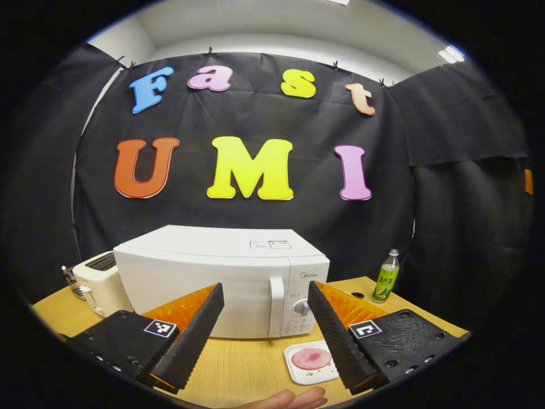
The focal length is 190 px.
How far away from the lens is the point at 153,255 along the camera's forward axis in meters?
0.242

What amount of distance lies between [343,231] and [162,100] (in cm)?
106.7

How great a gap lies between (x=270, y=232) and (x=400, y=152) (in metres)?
0.842

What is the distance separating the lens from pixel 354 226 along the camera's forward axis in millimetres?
740

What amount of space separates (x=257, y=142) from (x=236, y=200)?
0.913 ft

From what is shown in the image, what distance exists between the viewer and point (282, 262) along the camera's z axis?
28.0 centimetres

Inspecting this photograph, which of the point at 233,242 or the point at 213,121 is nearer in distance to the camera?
the point at 233,242

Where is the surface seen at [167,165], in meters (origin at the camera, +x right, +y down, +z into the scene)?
(-0.410, -0.178, 0.613)

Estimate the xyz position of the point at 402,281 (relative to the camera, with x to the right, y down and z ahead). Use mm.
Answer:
(735, 485, 737)

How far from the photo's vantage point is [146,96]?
565mm

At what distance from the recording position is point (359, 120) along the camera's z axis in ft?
2.477

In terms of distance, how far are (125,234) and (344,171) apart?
97.4 cm

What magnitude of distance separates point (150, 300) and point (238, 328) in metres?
0.184

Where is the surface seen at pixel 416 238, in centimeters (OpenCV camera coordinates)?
(75.4, 19.9, 71.4)

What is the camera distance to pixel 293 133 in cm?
71.8

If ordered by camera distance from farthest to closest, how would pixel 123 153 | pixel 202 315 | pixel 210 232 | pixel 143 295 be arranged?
pixel 123 153, pixel 210 232, pixel 143 295, pixel 202 315

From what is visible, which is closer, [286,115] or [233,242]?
[233,242]

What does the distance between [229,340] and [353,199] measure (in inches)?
28.98

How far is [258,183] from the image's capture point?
27.19 inches

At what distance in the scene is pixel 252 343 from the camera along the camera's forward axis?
0.916 feet

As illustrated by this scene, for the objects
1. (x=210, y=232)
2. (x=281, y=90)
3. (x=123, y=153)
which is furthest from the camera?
(x=281, y=90)

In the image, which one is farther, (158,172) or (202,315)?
(158,172)

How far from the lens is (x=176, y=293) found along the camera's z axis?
0.247 meters
